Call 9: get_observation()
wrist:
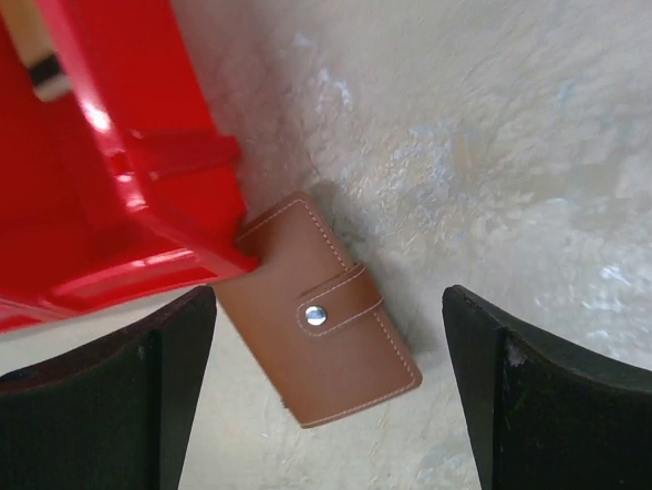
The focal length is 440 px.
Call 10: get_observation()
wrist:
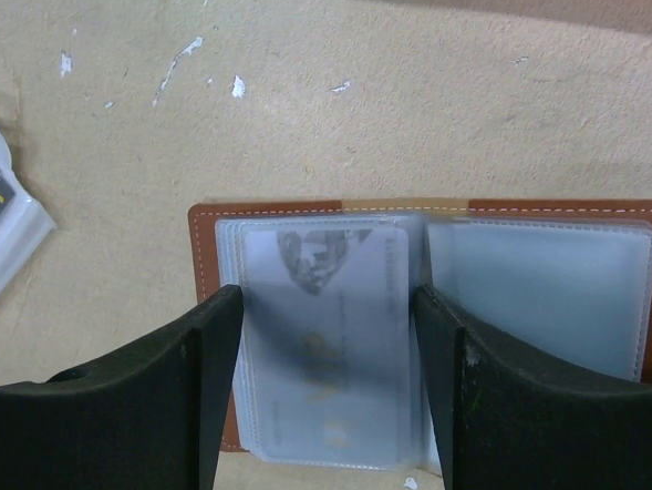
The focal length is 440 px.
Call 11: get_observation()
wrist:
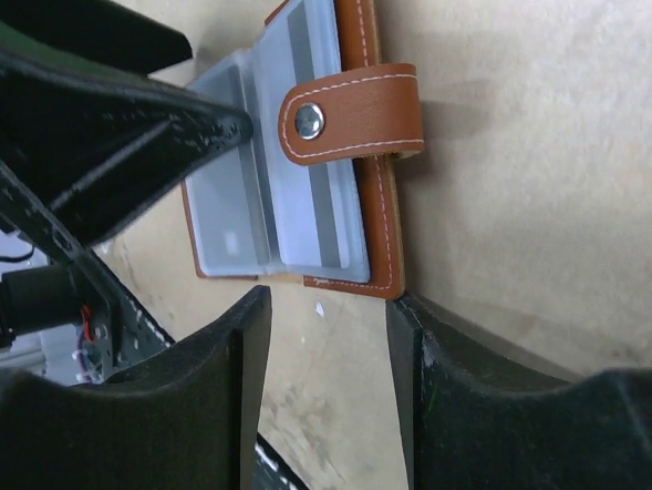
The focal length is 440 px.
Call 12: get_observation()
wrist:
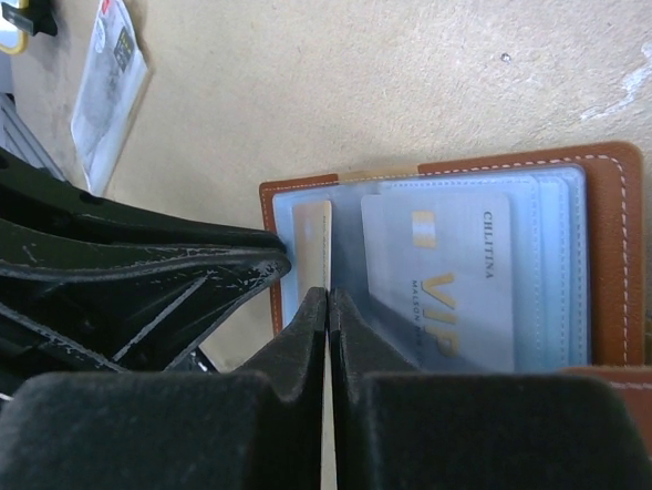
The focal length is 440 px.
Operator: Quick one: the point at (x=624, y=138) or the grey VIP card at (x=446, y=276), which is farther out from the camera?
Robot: grey VIP card at (x=446, y=276)
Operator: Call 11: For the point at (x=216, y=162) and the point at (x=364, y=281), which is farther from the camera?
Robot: point at (x=216, y=162)
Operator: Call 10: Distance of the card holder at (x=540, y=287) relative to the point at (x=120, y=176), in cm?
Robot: 16
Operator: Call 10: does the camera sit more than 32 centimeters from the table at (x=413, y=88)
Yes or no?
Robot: No
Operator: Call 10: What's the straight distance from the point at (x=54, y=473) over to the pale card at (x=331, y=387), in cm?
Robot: 11
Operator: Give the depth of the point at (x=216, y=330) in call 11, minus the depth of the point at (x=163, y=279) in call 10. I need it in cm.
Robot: -7
